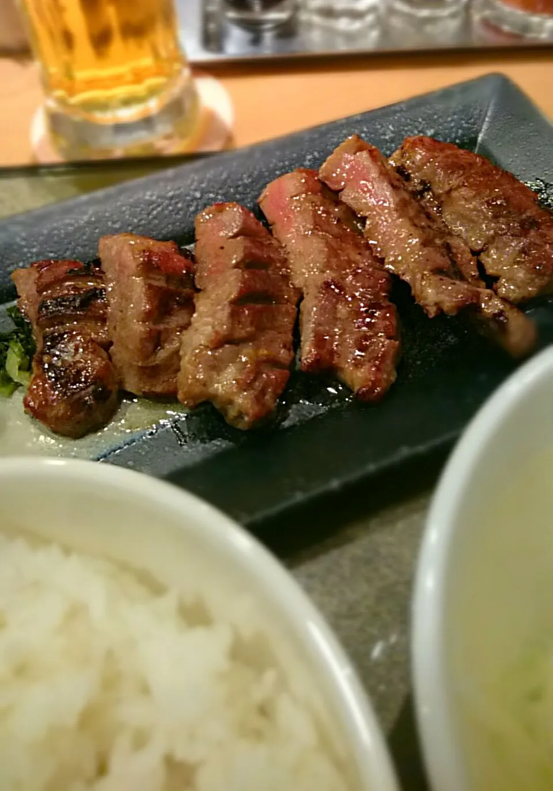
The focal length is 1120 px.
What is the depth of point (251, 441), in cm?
29.2
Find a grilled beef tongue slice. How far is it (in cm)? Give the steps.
Position in the image: (335, 285)
Edge pixels: (291, 172), (378, 397)
Apparent size = sqrt((378 - 291)^2 + (397 - 172)^2) = 241 px
Real size: about 7.0 cm
Depth = focal length * real size / apparent size = 1120 * 7.0 / 241 = 32.5 cm
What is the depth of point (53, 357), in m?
0.32
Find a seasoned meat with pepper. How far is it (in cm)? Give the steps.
Position in the image: (238, 319)
Edge pixels: (237, 426), (238, 205)
Apparent size = sqrt((238 - 237)^2 + (426 - 205)^2) = 221 px
Real size: about 6.2 cm
Depth = focal length * real size / apparent size = 1120 * 6.2 / 221 = 31.4 cm
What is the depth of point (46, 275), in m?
0.33
